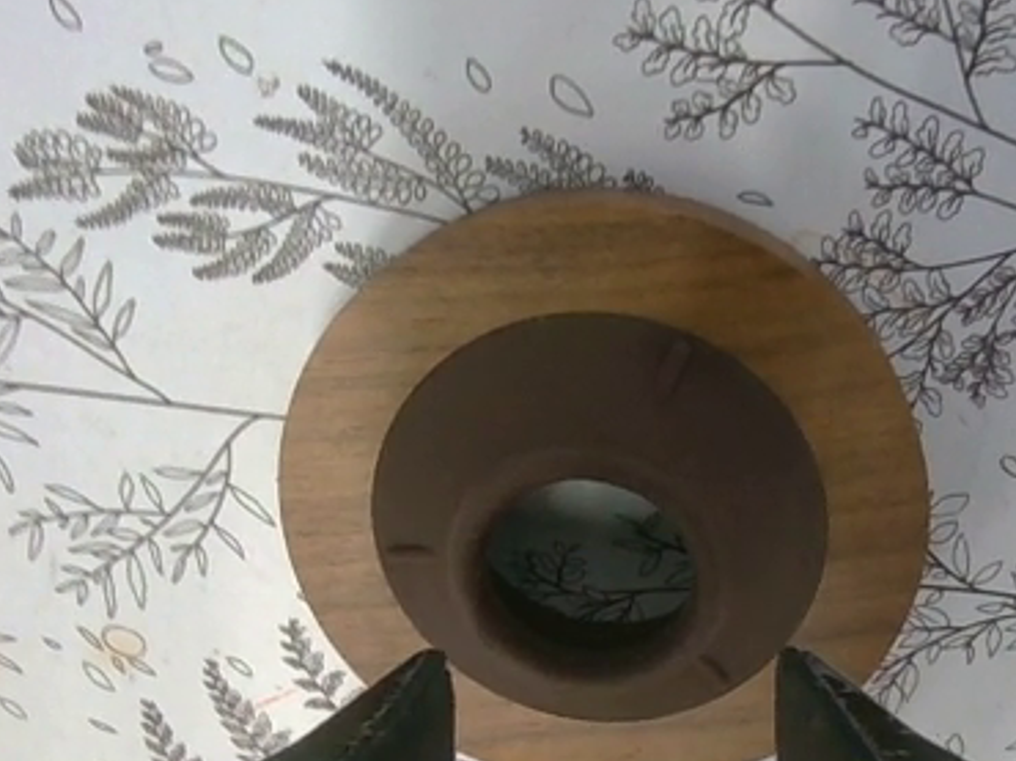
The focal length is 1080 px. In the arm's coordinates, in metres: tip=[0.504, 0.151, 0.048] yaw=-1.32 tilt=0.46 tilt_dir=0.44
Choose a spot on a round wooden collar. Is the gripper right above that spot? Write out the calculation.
Round wooden collar: at (660, 259)
Where the gripper would land: (630, 565)
Error right in the picture ≈ 0.005 m
Error up in the picture ≈ 0.053 m
Picture right, in the arm's axes = (cos(yaw), sin(yaw)) = (cos(-1.32), sin(-1.32)) = (0.248, -0.969)
Picture up, in the arm's axes = (-sin(yaw), cos(yaw)) = (0.969, 0.248)
Move = error right · picture right + error up · picture up = 0.005 · (0.248, -0.969) + 0.053 · (0.969, 0.248) = (0.053, 0.008) m
Target = tip + move = (0.504, 0.151) + (0.053, 0.008) = (0.557, 0.159) m
Length of the move = √(0.053² + 0.008²) = 0.054 m
Lined up (within 0.02 m)? 0.054 ≥ 0.02, so no
